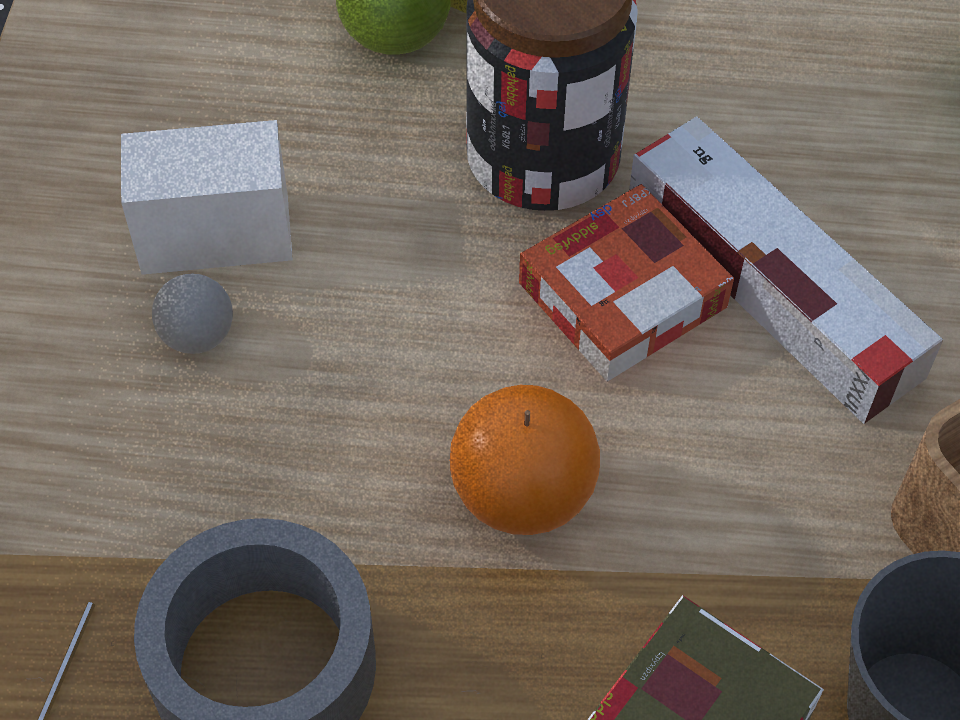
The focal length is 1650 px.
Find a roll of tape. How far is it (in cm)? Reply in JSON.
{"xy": [238, 573], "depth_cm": 75.3}
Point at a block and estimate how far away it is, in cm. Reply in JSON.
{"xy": [206, 197], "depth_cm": 82.8}
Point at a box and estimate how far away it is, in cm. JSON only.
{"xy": [624, 281], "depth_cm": 83.9}
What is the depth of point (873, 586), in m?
0.692
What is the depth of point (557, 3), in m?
0.799
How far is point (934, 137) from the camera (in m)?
0.930
